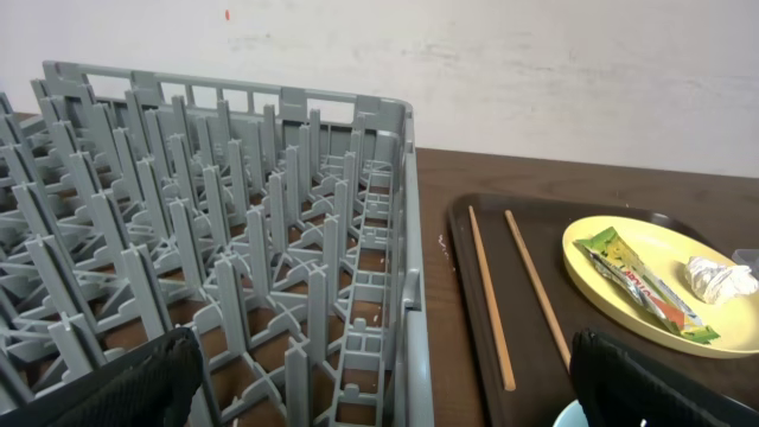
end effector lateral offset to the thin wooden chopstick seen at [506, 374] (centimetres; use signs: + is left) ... -9
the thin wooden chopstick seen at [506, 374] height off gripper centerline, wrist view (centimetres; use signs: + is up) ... -15
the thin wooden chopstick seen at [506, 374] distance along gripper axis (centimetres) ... 12
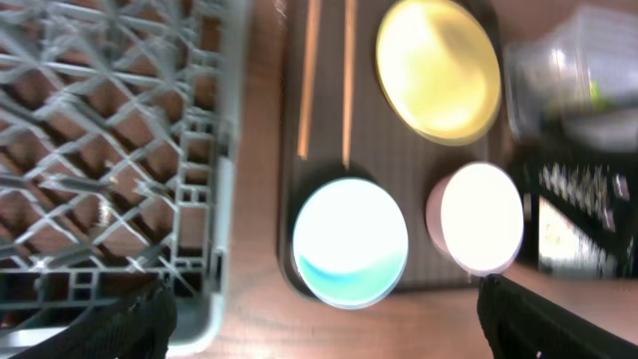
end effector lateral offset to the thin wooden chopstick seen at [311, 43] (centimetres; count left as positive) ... 1
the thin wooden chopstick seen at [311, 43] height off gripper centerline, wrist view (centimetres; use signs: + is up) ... 5
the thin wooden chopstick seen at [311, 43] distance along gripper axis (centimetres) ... 33
